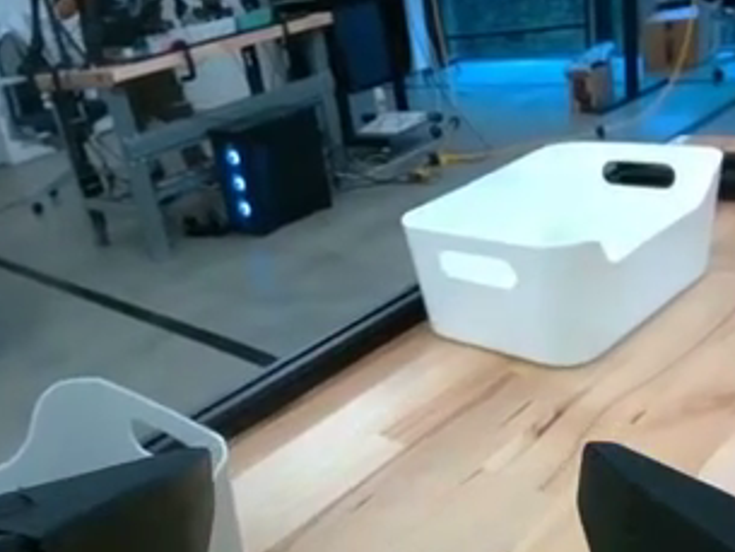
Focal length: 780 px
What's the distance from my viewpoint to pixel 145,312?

Around 2.86 m.

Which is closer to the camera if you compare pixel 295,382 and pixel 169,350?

Should be pixel 295,382.

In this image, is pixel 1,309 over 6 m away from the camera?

no

